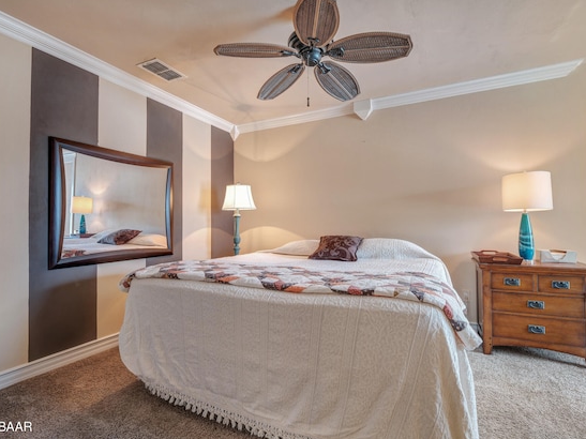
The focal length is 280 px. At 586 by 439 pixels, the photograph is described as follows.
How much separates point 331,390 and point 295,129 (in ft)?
9.92

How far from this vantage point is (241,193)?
331 centimetres

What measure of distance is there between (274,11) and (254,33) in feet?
0.92

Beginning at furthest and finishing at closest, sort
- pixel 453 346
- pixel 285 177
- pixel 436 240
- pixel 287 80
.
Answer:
pixel 285 177
pixel 436 240
pixel 287 80
pixel 453 346

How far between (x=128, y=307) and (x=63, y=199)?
1041 mm

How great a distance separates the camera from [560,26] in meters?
1.99

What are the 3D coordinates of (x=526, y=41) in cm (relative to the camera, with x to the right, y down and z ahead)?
(174, -133, 214)

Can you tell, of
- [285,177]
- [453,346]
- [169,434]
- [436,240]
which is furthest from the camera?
[285,177]

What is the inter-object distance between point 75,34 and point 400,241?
3.06 m

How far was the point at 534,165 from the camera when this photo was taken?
2603 mm

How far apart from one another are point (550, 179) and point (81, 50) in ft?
12.5

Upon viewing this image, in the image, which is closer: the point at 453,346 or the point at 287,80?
the point at 453,346

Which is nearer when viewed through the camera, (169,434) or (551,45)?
(169,434)

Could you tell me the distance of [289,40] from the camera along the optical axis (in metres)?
1.83

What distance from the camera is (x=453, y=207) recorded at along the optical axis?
2.84 metres

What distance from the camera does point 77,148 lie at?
2176 mm

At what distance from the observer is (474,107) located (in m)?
2.80

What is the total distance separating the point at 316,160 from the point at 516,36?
200 cm

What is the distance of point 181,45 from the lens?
2.12 metres

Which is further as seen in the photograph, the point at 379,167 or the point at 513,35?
the point at 379,167

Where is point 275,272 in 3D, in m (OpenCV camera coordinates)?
(-0.11, 0.32, 1.72)

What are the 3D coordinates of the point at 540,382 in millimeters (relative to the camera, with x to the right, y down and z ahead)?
(1602, 1058, 1872)

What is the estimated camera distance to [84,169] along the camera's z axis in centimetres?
223
